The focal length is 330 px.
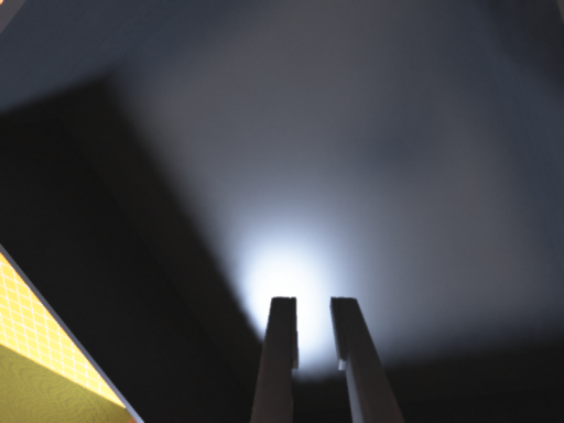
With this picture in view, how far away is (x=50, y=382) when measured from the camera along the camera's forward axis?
170.8 centimetres

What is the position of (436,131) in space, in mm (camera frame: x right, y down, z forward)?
(74, -38, 157)

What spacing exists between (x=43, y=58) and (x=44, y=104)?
0.053 meters

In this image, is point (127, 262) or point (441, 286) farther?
point (127, 262)

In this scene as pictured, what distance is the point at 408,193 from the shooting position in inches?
6.79

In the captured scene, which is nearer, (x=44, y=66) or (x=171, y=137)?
(x=44, y=66)

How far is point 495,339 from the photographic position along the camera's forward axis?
191 mm

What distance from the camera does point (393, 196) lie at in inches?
6.90

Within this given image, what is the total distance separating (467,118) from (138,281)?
220 millimetres

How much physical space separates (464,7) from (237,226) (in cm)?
16.0

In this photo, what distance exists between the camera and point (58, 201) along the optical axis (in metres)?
0.201

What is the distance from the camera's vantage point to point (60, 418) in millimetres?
1841

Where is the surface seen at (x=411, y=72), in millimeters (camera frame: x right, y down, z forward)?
(59, -64, 150)

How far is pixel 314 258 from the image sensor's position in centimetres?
20.5

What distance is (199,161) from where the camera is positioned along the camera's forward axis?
0.664ft

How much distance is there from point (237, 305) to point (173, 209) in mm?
83

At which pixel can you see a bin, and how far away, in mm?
[292,193], 192 mm

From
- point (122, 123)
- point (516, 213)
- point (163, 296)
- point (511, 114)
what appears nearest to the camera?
point (511, 114)
